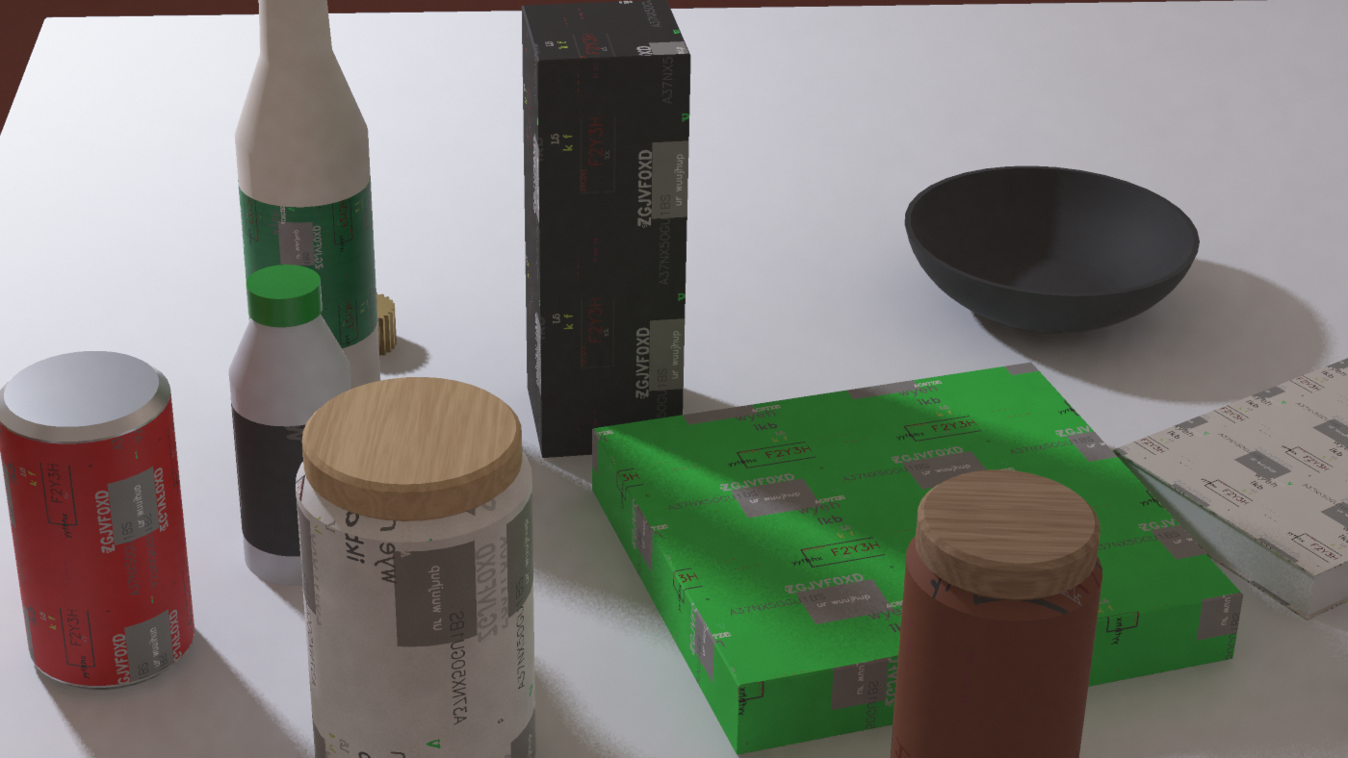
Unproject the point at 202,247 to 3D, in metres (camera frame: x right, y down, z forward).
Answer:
(-0.253, -0.071, 1.289)

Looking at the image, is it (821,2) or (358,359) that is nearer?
(358,359)

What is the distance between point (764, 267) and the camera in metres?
1.280

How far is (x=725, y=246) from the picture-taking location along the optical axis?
130.1 cm

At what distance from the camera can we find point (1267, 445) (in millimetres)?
1086

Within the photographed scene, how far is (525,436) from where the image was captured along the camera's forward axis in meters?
1.126

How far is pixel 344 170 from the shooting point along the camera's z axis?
3.522 ft

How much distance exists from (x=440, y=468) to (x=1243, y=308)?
1.890ft

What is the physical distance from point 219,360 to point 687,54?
0.310 meters

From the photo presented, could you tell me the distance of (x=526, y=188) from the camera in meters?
1.101

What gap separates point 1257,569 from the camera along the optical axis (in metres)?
1.028

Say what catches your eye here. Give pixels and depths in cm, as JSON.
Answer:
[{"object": "jar", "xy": [418, 573], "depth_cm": 82.3}]

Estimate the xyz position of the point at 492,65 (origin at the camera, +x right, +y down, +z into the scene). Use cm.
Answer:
(-11.5, -19.8, 151.5)

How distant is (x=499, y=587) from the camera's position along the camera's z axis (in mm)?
842

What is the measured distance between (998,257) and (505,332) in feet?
0.890

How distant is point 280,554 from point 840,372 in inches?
12.29

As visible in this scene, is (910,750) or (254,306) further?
(254,306)

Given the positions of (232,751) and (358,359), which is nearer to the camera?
(232,751)
